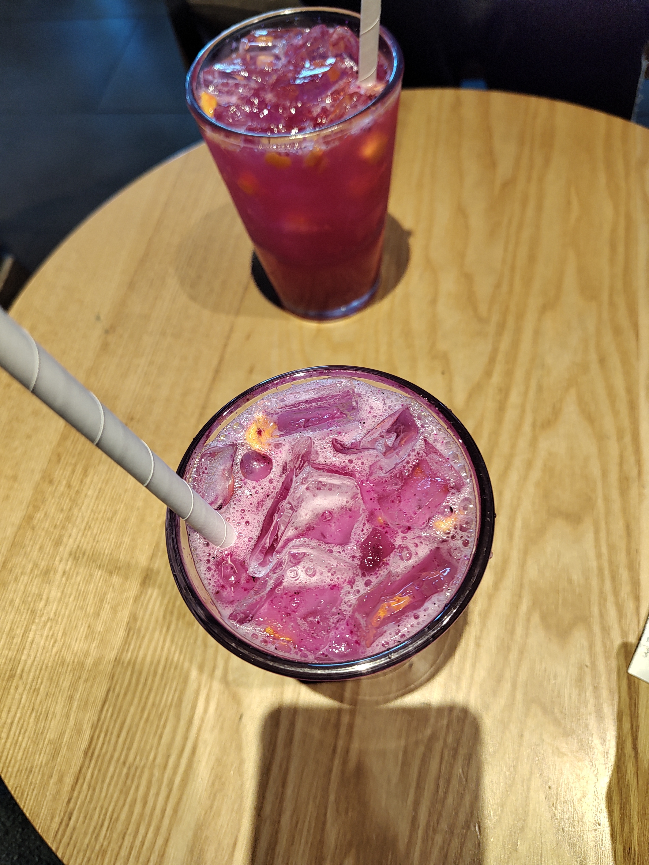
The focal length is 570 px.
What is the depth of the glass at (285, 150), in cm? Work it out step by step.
Endpoints: (305, 7), (307, 319)
Real span ≈ 15.9 cm
Span in the image = √((307 - 305)² + (319 - 7)²) = 312 px
Depth = focal length × real span / span in the image = 570 × 15.9 / 312 = 29.0 cm
